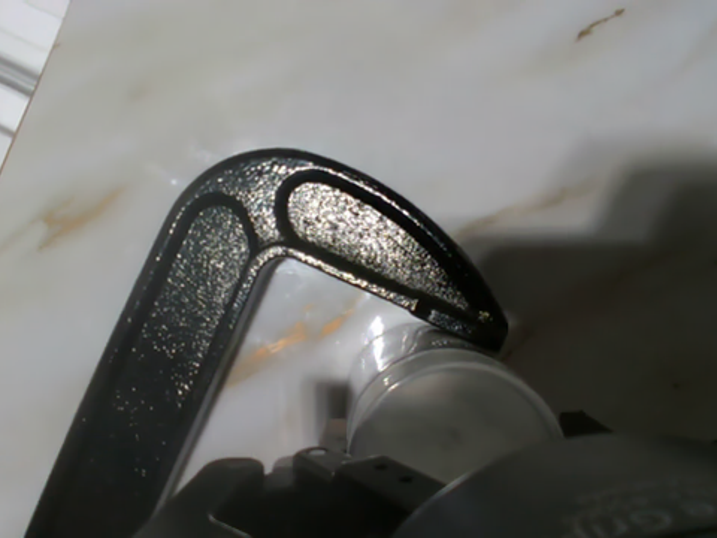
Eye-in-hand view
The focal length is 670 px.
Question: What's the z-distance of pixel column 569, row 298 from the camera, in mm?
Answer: ~280mm

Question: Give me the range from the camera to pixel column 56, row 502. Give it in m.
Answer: ~0.268m

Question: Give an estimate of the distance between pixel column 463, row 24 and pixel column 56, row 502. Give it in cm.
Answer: ~25.3cm

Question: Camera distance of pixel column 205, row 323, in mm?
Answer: ~267mm

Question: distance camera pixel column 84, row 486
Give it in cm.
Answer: ~26.8cm

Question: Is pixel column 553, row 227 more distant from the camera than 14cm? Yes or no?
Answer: Yes

